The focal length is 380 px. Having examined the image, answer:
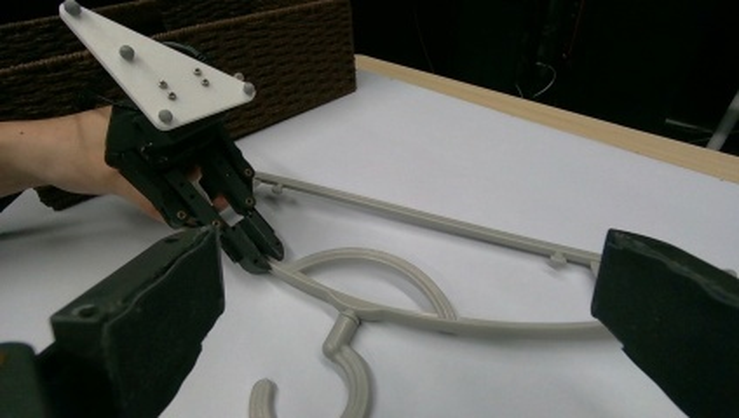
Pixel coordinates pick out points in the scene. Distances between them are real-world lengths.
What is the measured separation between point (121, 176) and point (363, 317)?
0.185 m

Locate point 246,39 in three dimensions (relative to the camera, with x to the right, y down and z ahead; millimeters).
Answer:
(-129, -182, 399)

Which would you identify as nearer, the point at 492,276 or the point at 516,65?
the point at 492,276

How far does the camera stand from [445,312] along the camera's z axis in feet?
0.774

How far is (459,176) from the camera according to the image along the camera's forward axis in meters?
0.353

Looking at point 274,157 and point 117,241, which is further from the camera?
point 274,157

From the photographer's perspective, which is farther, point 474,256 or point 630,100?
point 630,100

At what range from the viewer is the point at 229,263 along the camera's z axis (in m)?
0.287

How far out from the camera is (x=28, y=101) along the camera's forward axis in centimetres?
31.2

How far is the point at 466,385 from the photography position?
202mm

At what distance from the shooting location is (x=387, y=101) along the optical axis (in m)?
0.494

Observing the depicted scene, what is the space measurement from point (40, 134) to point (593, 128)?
530 millimetres

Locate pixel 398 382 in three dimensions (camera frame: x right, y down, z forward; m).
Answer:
(0.017, 0.094, 0.207)

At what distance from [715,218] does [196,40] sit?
471 millimetres

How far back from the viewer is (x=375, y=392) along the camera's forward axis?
20.4cm

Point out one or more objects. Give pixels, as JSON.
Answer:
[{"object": "hanger", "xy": [410, 216]}]

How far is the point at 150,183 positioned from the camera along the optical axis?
0.772ft

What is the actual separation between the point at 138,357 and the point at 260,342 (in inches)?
7.30
